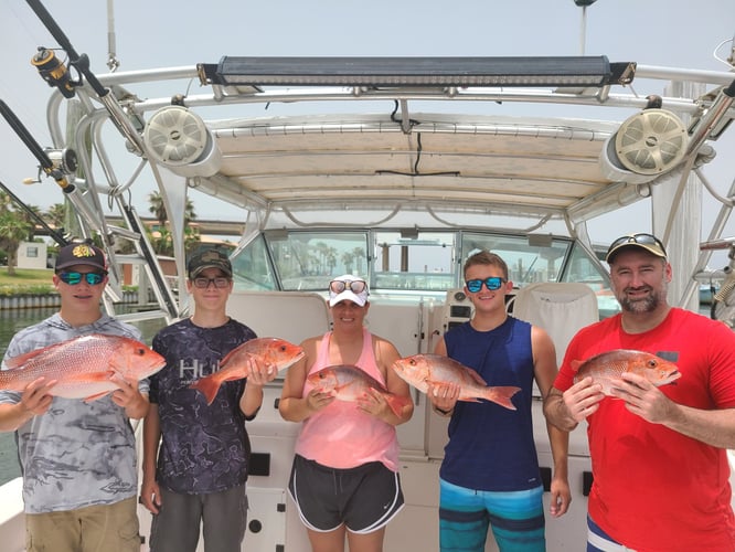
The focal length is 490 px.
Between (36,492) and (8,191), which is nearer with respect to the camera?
(36,492)

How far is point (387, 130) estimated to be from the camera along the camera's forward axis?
11.6 feet

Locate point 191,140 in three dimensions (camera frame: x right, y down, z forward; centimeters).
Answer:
(-113, -87, 316)

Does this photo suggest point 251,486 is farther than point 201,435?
Yes

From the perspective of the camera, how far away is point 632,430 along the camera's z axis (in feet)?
6.57

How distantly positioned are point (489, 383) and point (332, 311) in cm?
89

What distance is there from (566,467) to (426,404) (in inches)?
51.7

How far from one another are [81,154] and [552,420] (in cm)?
355

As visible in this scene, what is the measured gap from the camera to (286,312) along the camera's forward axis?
12.5 ft

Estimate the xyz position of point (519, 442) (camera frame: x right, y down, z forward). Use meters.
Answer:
(0.74, 0.81, 2.40)

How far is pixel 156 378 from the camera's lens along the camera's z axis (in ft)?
8.29

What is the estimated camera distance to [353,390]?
2314 millimetres

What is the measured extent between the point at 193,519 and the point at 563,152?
3595 mm

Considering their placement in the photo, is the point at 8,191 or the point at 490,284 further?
the point at 8,191

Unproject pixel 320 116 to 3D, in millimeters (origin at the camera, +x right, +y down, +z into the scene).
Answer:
(-336, -1141, 3521)

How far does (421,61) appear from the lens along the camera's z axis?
2.62 meters

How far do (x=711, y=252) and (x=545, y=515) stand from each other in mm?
2500

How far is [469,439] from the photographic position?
2439 millimetres

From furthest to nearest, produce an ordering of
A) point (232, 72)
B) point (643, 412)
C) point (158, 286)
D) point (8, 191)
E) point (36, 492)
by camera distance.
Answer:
point (158, 286) > point (8, 191) > point (232, 72) > point (36, 492) > point (643, 412)

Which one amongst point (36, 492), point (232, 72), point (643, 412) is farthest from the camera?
point (232, 72)

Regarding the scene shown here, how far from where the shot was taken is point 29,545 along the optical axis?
2285 millimetres

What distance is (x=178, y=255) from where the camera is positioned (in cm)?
423

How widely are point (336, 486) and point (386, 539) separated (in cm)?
122
